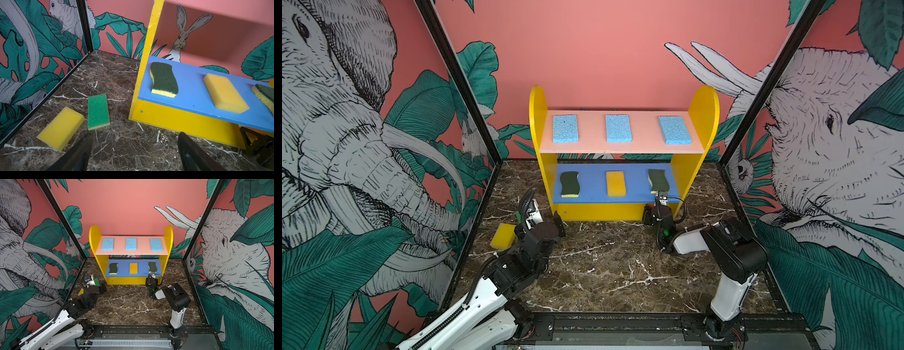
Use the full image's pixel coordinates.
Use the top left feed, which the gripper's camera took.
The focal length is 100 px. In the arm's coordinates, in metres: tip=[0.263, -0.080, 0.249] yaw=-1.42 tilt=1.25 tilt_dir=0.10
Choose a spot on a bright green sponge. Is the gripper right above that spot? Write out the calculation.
Bright green sponge: at (97, 111)
Where the gripper would land: (118, 167)
Gap right in the picture ≈ -0.087 m
Gap up in the picture ≈ 0.140 m
Picture right, in the arm's axes = (cos(yaw), sin(yaw)) = (cos(-1.42), sin(-1.42)) = (0.150, -0.989)
Picture up, in the arm's axes = (-sin(yaw), cos(yaw)) = (0.989, 0.150)
Move = gap right × picture right + gap up × picture up = -0.087 × (0.150, -0.989) + 0.140 × (0.989, 0.150) = (0.125, 0.107) m
Goal = tip + move = (0.263, -0.080) + (0.125, 0.107) = (0.388, 0.027) m
Distance to move = √(0.125² + 0.107²) = 0.165 m
Lined up (within 0.02 m)? 0.165 ≥ 0.02, so no
